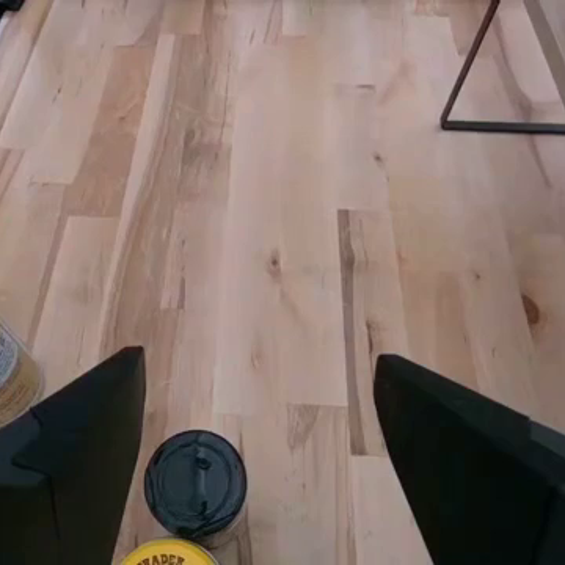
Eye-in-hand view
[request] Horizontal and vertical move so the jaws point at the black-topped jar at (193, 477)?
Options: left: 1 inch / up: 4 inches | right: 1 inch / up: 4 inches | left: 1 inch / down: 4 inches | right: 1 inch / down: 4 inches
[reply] left: 1 inch / down: 4 inches
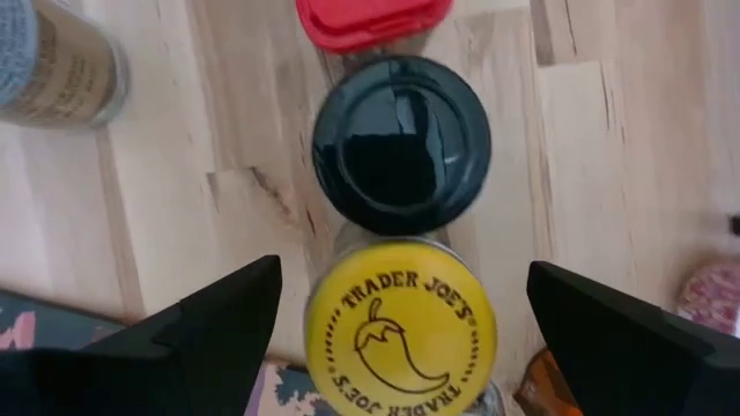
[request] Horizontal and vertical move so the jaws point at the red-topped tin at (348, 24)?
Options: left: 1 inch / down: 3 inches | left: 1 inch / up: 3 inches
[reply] left: 1 inch / up: 3 inches
